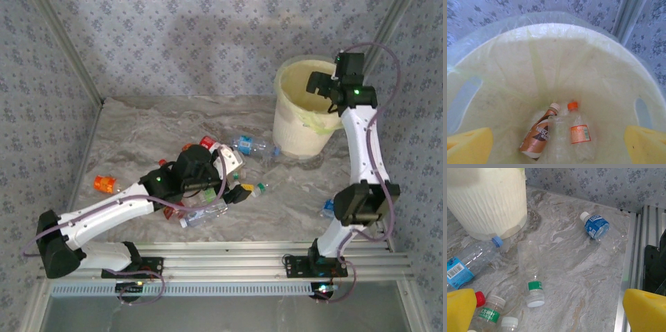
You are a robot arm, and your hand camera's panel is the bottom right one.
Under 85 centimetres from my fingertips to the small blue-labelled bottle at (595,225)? Yes
